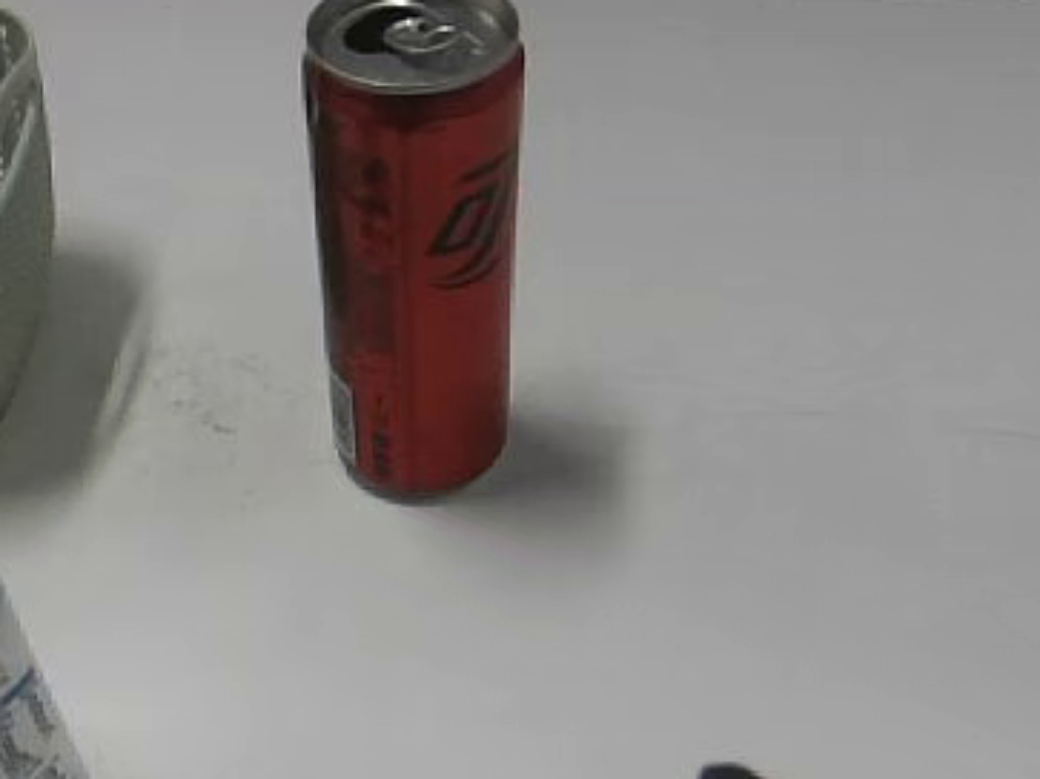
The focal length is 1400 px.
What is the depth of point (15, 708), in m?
0.296
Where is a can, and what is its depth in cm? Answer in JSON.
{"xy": [416, 64], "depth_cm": 32.4}
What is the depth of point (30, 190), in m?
0.434
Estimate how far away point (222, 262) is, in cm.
51.1
